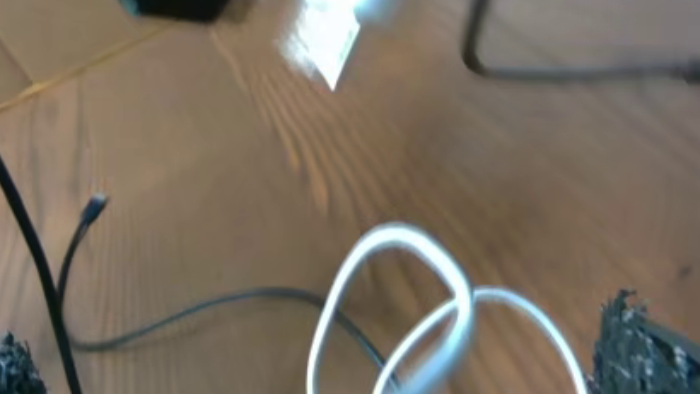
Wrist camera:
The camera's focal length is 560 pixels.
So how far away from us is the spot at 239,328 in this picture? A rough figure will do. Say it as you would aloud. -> Thirty-four centimetres
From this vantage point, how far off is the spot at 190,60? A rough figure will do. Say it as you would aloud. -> Sixty-five centimetres
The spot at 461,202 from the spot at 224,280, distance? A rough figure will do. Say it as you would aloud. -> Seventeen centimetres
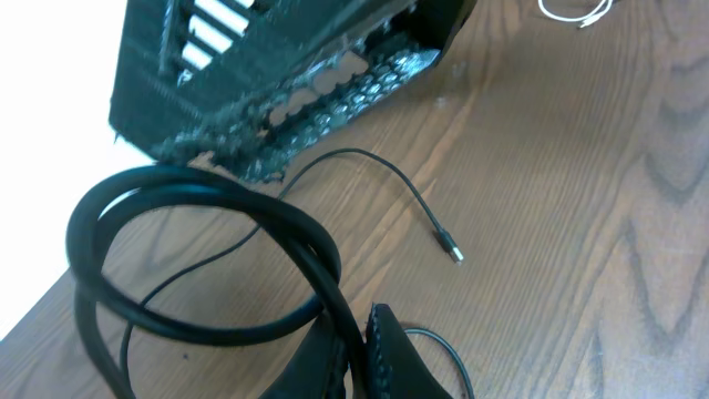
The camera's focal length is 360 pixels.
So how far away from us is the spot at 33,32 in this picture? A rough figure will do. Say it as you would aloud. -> Thirty-three centimetres
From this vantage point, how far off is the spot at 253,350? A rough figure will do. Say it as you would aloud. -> Thirty-four centimetres
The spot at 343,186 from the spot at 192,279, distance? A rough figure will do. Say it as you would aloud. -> Twenty centimetres
